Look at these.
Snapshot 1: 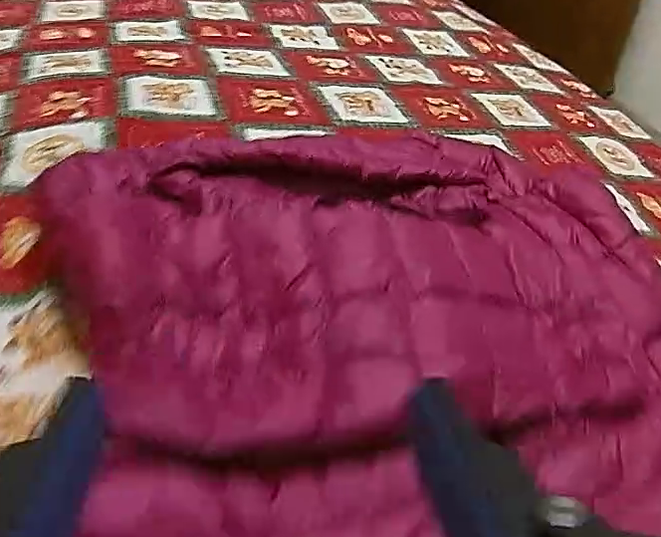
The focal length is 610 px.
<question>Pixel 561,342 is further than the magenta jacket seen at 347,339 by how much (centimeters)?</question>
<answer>4.7 cm</answer>
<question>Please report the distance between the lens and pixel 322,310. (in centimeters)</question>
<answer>32.5 cm</answer>
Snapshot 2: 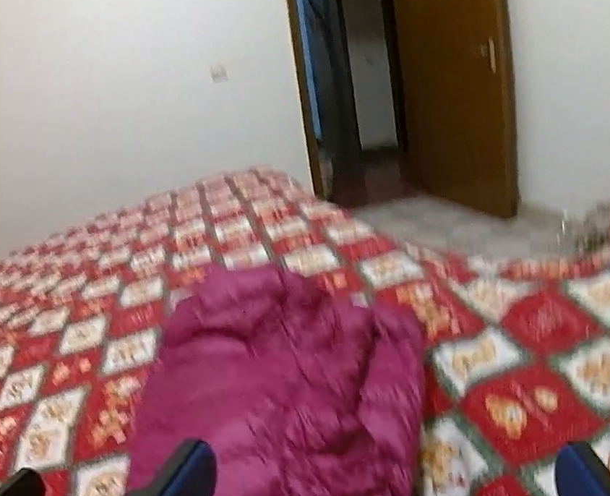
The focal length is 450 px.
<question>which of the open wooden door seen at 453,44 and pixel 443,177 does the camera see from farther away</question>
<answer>pixel 443,177</answer>
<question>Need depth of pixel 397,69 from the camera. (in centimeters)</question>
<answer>411.9 cm</answer>
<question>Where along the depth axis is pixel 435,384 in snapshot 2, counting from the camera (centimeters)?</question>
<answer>36.9 cm</answer>
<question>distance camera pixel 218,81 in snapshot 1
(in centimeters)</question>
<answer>57.5 cm</answer>
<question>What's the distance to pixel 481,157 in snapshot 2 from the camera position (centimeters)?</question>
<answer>237.0 cm</answer>
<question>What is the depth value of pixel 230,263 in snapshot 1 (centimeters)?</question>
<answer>34.7 cm</answer>
